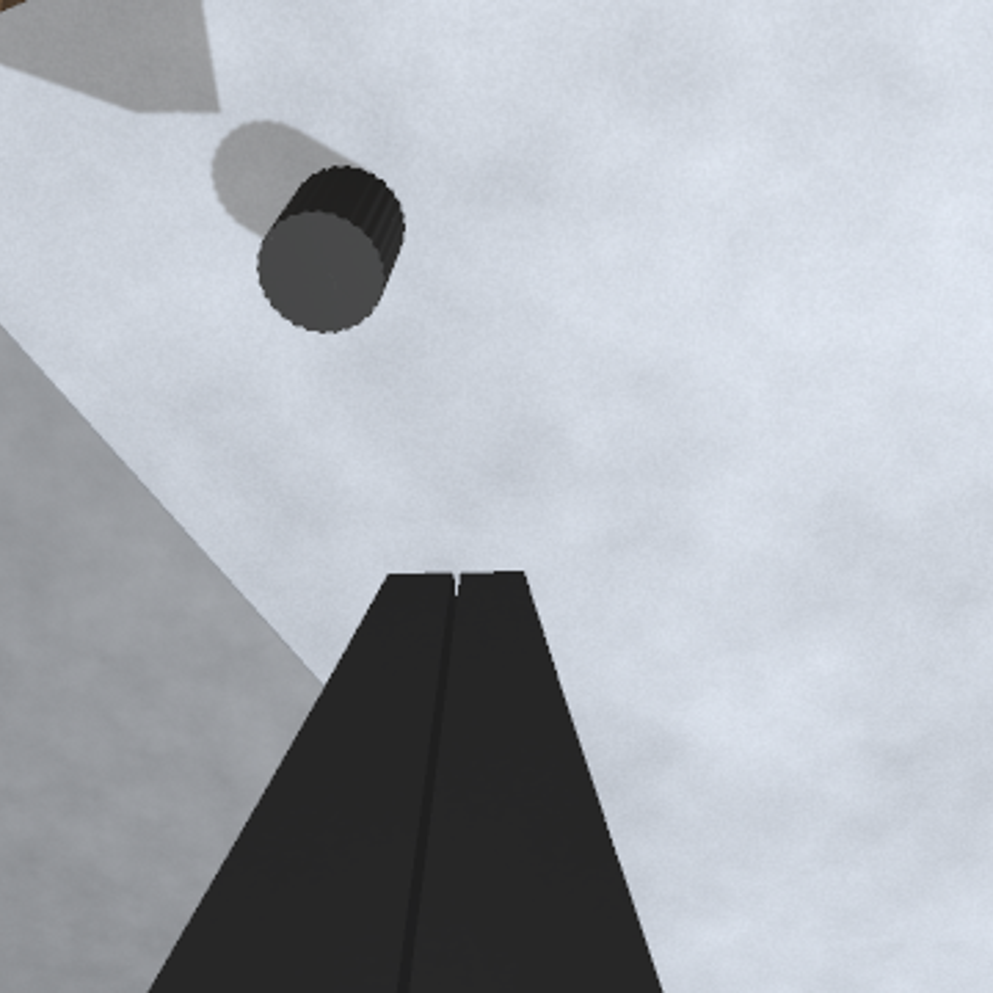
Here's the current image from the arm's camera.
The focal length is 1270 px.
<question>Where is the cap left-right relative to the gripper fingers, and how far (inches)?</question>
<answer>1.0 inches left.</answer>
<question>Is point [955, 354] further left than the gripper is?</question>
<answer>Nope.</answer>
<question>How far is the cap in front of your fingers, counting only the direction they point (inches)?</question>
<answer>3.4 inches.</answer>
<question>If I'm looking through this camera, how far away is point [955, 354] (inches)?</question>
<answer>9.2 inches.</answer>
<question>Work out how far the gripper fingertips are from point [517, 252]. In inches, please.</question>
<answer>4.4 inches.</answer>
